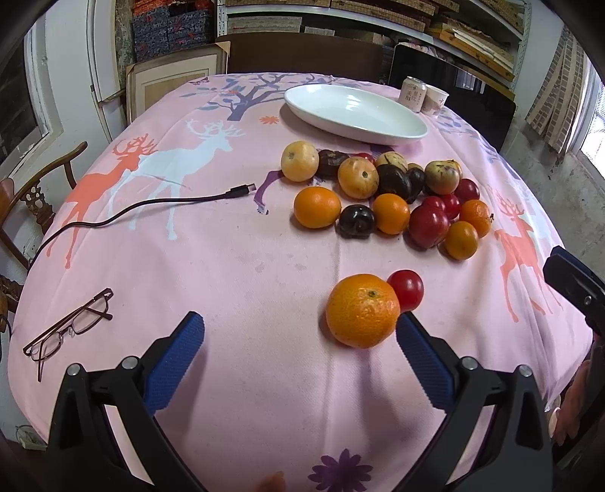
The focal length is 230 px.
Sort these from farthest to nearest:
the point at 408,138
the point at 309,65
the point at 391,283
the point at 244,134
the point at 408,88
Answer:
the point at 309,65
the point at 408,88
the point at 244,134
the point at 408,138
the point at 391,283

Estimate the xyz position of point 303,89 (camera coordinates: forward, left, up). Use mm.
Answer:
(376, -8, 312)

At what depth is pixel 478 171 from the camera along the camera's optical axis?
0.31m

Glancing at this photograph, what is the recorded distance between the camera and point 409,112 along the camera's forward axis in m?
0.37

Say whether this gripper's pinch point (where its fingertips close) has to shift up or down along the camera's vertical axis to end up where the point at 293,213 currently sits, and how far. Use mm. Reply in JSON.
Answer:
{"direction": "up", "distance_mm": 68}

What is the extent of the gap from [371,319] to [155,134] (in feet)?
1.27

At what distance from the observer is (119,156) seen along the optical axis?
24.5 centimetres

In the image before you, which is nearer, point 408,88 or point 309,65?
point 408,88

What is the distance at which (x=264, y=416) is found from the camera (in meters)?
0.11

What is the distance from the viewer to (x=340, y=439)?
4.08 inches

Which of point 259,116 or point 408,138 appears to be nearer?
point 408,138

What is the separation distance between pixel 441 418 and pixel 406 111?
1.615 ft

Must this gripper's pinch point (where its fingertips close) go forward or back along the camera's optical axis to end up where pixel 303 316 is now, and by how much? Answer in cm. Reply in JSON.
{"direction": "forward", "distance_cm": 2.4}

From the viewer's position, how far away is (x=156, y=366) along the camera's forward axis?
2.52 inches

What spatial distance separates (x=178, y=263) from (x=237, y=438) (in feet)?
0.45

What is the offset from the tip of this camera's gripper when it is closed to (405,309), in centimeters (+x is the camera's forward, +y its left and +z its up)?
(1.9, -7.6, -0.8)

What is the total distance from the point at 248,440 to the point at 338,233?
17.5 centimetres

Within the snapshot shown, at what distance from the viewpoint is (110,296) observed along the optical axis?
0.14 metres

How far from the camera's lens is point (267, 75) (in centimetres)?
53.3

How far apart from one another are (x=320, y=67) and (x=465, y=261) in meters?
1.23

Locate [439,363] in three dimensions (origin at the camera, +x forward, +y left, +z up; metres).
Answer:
(0.067, -0.052, -0.042)

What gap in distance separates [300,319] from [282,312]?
0.01m

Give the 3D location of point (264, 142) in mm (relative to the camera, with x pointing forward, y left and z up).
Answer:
(290, 46, 145)

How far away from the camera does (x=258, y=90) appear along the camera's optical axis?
433mm

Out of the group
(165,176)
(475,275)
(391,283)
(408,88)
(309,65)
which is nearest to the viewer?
(391,283)

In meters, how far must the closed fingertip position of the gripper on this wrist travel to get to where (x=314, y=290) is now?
0.04

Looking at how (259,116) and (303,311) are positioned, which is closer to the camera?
(303,311)
